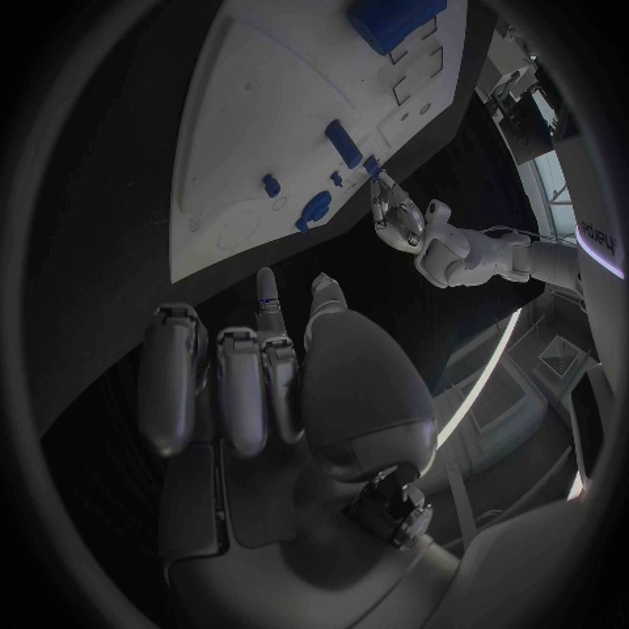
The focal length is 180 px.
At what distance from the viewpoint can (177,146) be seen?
0.072 metres

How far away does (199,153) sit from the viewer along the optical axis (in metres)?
0.074

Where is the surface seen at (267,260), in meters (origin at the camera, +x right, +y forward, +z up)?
(-0.097, 0.390, 0.099)

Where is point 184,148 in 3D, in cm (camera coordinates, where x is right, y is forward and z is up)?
(-7.6, 7.2, 8.0)

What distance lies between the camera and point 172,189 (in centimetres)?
9.3

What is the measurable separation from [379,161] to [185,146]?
0.324 metres

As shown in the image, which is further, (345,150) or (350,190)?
(350,190)

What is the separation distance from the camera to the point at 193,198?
96 mm

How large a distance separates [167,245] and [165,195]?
0.051m

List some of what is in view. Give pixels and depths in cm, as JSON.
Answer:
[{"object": "board", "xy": [262, 118], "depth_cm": 8.3}]

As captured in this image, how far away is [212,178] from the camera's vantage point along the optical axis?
0.096m

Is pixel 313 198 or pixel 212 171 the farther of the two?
pixel 313 198

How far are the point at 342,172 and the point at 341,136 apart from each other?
0.138 metres

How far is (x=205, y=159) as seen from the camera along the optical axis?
8.0 centimetres

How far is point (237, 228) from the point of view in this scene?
0.639 ft

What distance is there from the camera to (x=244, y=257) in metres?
0.289

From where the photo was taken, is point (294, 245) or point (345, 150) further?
point (294, 245)

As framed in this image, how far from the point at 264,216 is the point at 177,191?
0.131 m
